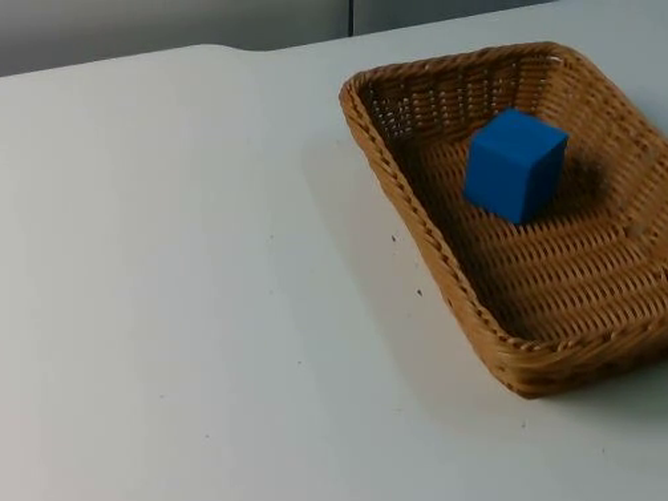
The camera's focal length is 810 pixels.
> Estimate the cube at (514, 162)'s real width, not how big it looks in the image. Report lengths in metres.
0.072 m
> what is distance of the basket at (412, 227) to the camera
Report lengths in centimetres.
51.0 cm
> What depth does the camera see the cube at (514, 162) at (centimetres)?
54.3 cm
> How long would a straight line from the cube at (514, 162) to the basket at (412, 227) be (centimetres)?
9.0 cm
